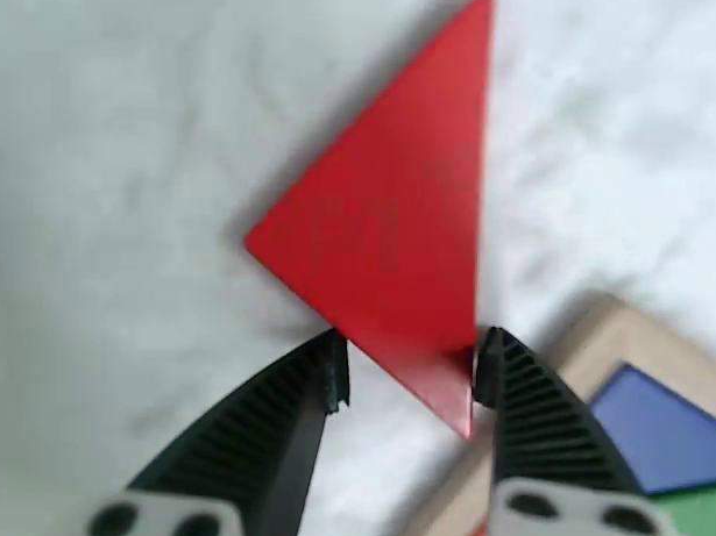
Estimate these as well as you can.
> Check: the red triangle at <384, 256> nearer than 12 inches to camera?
yes
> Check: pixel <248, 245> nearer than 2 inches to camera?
no
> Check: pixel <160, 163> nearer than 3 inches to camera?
no
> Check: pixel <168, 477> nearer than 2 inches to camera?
no
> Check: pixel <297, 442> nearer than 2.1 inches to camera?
no
